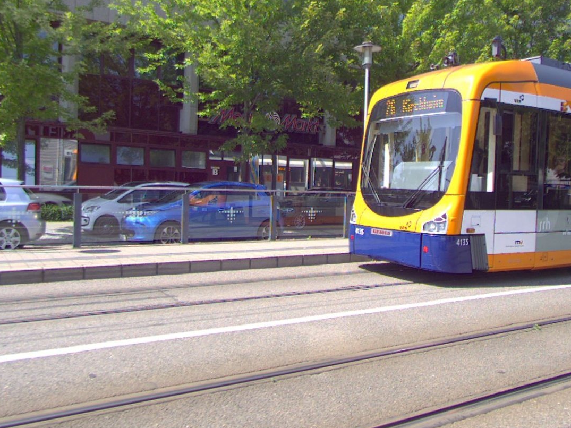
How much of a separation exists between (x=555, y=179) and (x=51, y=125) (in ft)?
50.8

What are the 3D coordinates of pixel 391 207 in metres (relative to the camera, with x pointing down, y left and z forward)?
(-0.10, -1.68, 8.35)

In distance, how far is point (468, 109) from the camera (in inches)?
301

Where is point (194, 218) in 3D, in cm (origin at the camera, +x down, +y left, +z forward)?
(10, 208, 1184)

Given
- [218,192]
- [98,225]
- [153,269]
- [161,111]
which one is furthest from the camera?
[161,111]

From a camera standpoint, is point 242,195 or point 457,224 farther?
point 242,195

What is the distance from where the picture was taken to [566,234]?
851cm

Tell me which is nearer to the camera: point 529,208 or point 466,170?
point 466,170

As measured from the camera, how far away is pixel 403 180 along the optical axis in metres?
9.48

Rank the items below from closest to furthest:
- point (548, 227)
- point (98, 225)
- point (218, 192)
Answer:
1. point (548, 227)
2. point (218, 192)
3. point (98, 225)

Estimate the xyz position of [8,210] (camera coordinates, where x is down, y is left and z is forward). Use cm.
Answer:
(-8, 533, 993)

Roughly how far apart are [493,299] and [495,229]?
1.63 m

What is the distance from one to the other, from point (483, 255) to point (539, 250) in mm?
1168

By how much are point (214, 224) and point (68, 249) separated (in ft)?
15.8

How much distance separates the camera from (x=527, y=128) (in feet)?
26.6

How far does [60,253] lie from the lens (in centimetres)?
730

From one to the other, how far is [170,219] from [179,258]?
4.04 meters

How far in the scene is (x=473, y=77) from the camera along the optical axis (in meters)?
7.55

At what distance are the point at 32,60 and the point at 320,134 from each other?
1649 centimetres

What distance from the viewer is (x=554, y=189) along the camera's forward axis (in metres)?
8.63

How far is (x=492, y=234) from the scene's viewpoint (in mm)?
7682

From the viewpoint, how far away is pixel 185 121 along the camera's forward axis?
22.3 meters

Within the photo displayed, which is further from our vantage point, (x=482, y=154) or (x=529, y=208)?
(x=529, y=208)
